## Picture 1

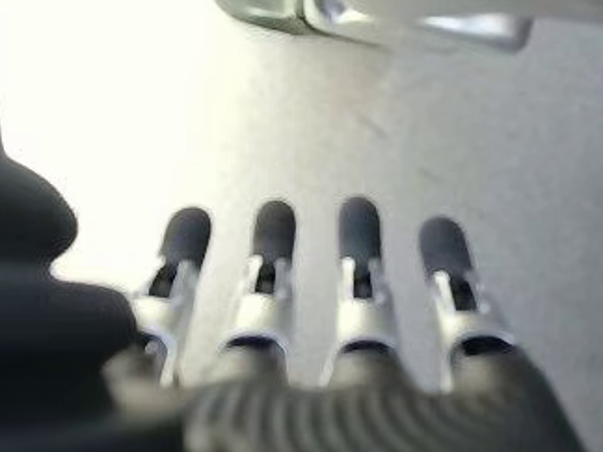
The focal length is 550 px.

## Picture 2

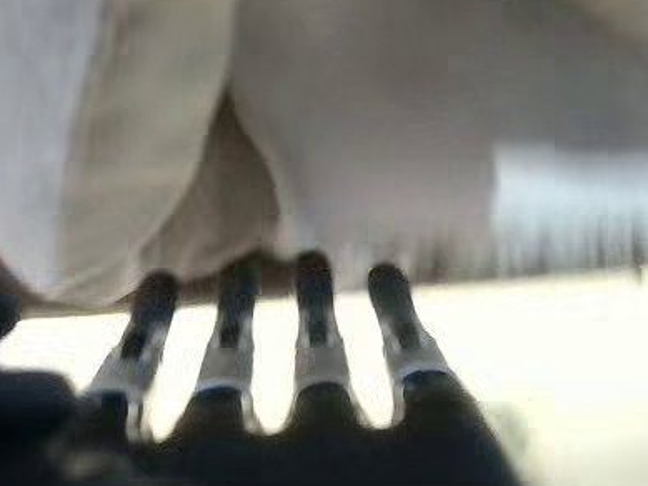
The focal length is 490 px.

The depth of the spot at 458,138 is thirty centimetres.
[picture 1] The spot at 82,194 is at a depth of fifty-four centimetres.
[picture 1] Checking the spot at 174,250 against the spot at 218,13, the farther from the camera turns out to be the spot at 218,13.
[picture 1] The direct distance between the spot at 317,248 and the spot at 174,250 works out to forty-four centimetres.
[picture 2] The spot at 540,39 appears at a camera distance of twenty-eight centimetres.
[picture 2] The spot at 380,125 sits twenty-eight centimetres from the camera.
